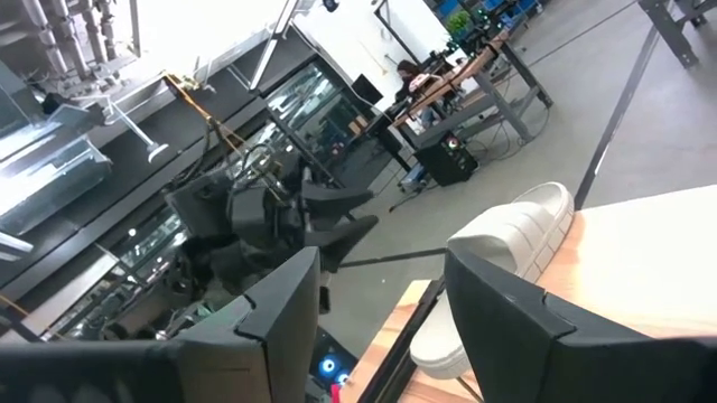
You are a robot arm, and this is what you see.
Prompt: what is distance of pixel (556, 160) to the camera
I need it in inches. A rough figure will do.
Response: Looks like 103 in.

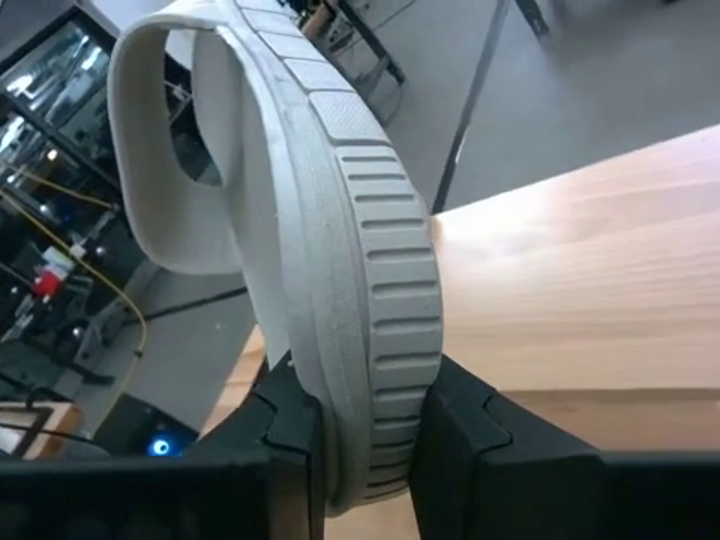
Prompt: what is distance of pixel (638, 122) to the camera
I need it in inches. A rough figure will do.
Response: Looks like 75 in.

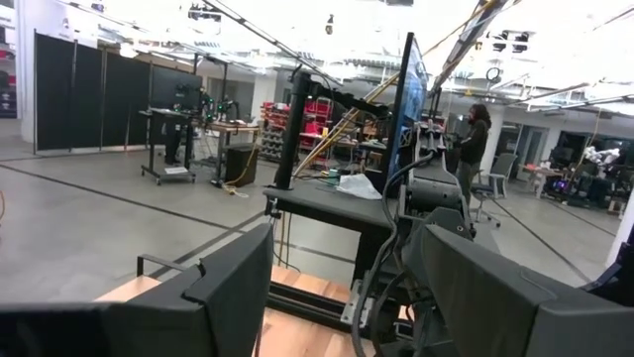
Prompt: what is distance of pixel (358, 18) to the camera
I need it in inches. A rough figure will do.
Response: Looks like 185 in.

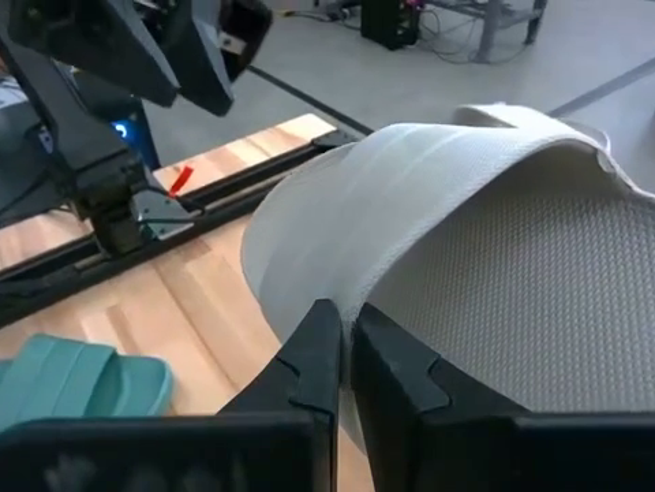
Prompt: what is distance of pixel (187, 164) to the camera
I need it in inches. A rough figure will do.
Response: Looks like 28 in.

